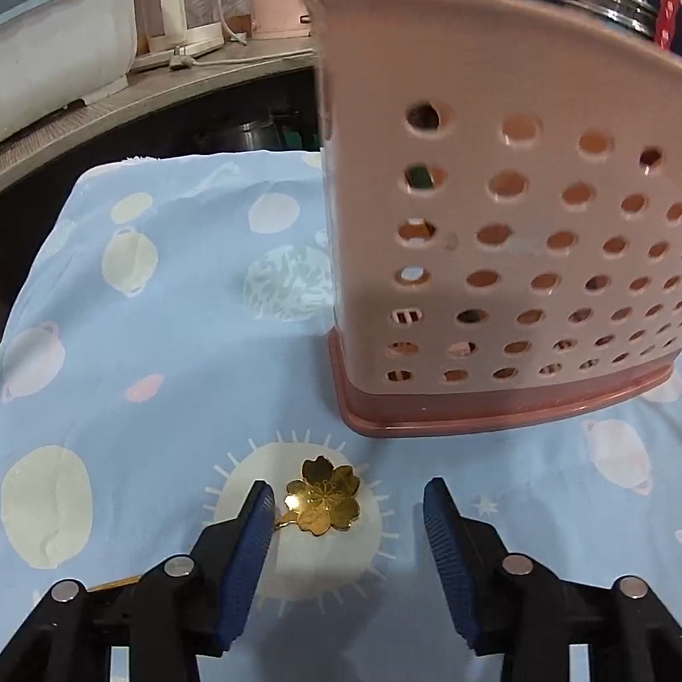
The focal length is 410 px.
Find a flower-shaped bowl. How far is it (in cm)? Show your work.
Pixel: (323, 497)
Edges: (285, 487), (359, 508)
Apparent size = √((359 - 285)² + (508 - 487)²) = 77 px
Actual size ≈ 2.8 cm
Depth = focal length × actual size / apparent size = 410 × 2.8 / 77 = 14.9 cm
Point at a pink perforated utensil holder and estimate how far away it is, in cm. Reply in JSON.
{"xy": [531, 251], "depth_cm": 9.2}
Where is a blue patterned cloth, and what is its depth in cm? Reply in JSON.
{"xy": [135, 376], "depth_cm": 17.1}
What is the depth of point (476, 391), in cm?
14.5
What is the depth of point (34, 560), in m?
0.119
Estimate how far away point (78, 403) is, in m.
0.161
